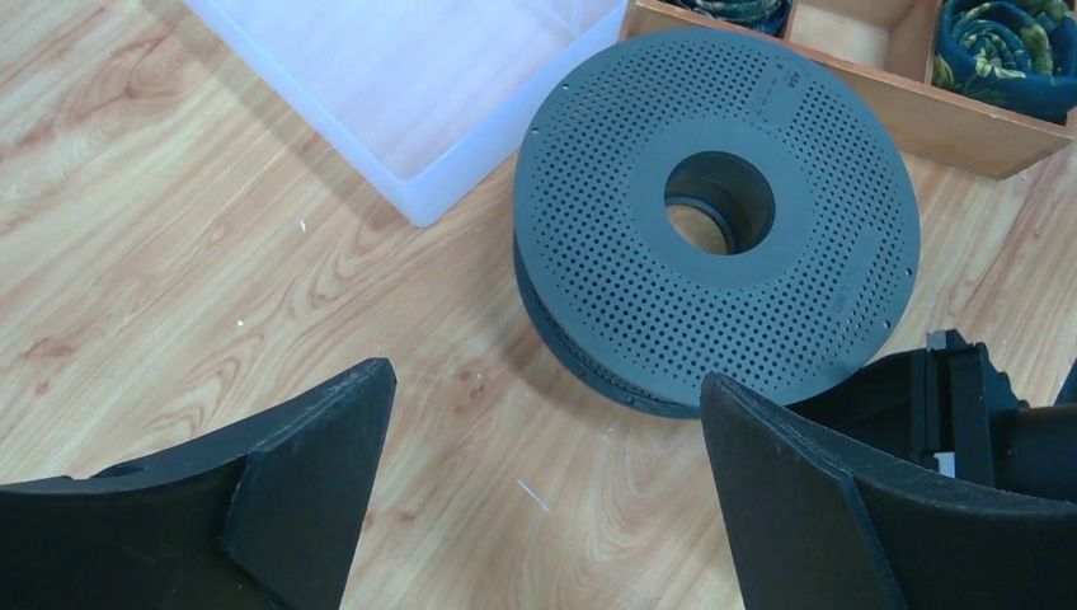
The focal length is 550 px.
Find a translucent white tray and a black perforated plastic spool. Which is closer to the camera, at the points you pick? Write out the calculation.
Translucent white tray: pixel (417, 79), depth ≈ 34.4 cm
Black perforated plastic spool: pixel (655, 311), depth ≈ 24.4 cm
Compare the depths: 24.4 < 34.4
Closer to the camera: black perforated plastic spool
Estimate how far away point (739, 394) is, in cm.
12.2
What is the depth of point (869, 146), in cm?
27.5
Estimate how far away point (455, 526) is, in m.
0.281
